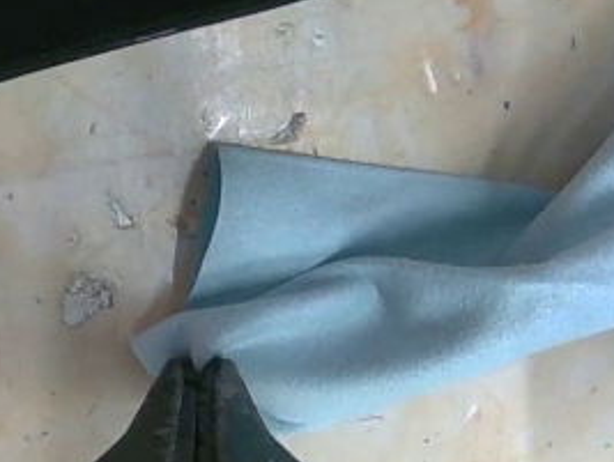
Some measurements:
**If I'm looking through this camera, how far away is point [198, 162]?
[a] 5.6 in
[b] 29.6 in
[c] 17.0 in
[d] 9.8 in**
[a]

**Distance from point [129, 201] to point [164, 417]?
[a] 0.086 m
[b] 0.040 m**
[b]

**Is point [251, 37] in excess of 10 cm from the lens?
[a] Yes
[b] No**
[a]

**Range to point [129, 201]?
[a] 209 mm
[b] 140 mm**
[b]

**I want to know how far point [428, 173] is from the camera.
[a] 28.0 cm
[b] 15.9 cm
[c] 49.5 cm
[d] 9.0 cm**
[b]

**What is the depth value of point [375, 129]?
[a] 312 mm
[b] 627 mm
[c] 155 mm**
[c]

